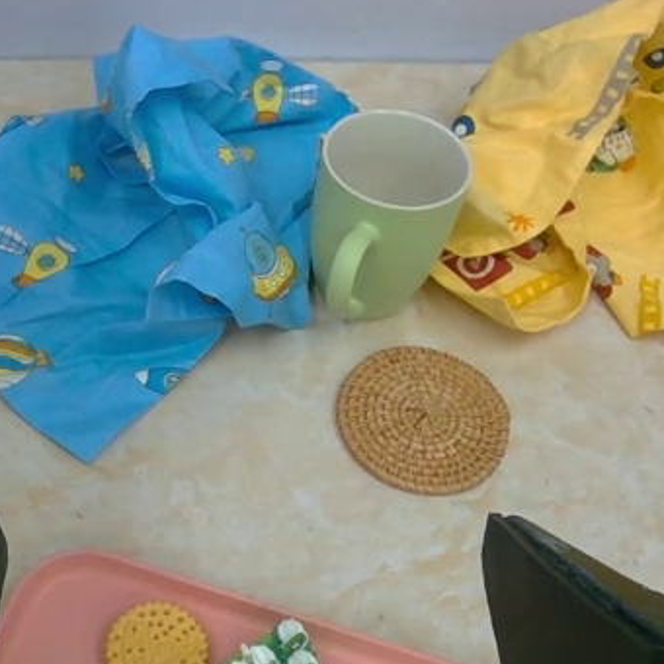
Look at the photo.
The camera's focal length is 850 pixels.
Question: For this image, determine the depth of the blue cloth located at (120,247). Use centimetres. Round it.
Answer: 52 cm

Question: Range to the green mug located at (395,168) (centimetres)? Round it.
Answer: 49 cm

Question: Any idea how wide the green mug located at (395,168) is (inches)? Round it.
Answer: 3 in

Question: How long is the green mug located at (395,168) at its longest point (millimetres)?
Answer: 115 mm

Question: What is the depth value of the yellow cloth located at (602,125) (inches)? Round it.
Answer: 20 in

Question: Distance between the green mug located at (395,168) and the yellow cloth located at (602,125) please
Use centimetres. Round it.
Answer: 14 cm

